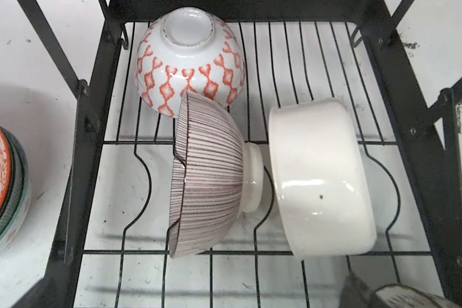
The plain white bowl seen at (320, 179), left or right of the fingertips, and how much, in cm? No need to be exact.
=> right 8 cm
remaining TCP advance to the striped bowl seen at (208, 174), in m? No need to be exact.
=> approximately 0.09 m
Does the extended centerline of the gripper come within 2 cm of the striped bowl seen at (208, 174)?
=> no
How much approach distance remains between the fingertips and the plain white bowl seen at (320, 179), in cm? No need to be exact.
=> approximately 9 cm
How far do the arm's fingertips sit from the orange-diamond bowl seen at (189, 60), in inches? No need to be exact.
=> approximately 8 in
